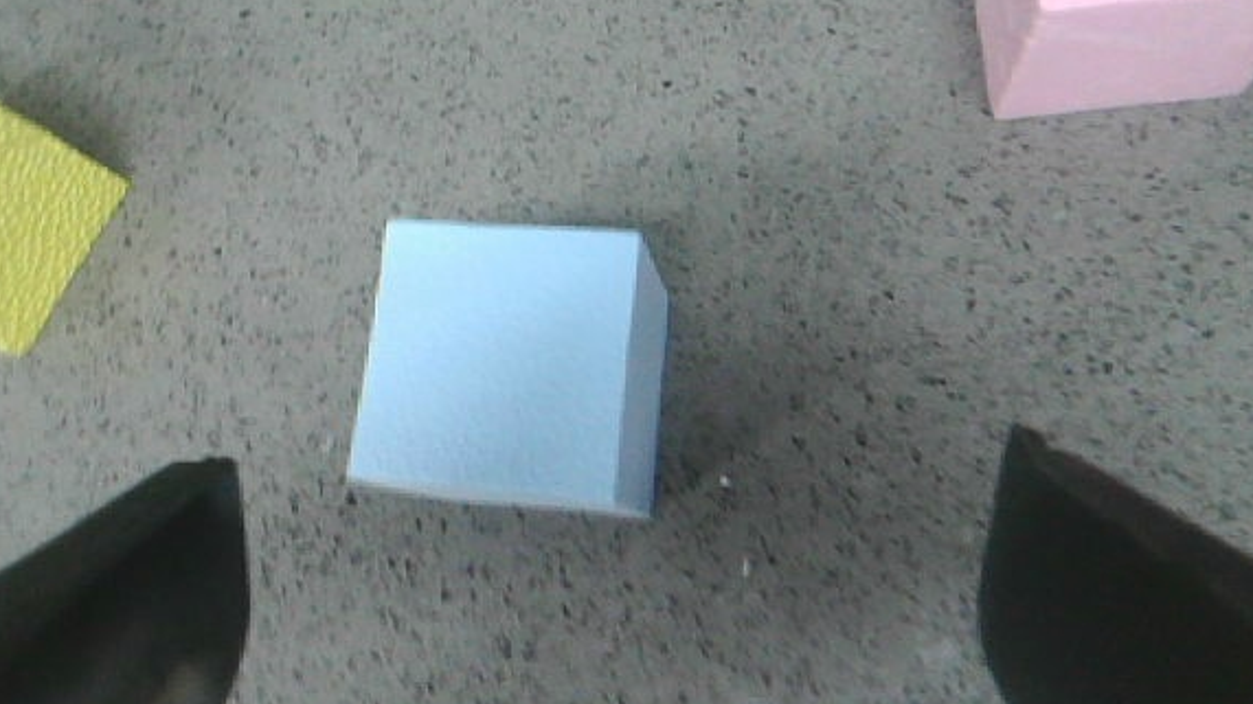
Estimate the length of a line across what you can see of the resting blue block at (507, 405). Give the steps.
Real size ≈ 6.1 cm
Edge pixels: (499, 502), (523, 227)
Size in the image = √((523 − 499)² + (502 − 227)²) = 276 px
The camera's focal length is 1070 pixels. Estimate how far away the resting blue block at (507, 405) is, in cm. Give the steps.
Depth = focal length × real size / size in the image = 1070 × 6.1 / 276 = 23.6 cm
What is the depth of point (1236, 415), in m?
0.26
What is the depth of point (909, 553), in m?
0.27
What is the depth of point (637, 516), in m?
0.27
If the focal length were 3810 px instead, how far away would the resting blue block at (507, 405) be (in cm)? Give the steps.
Depth = focal length × real size / size in the image = 3810 × 6.1 / 276 = 84.2 cm
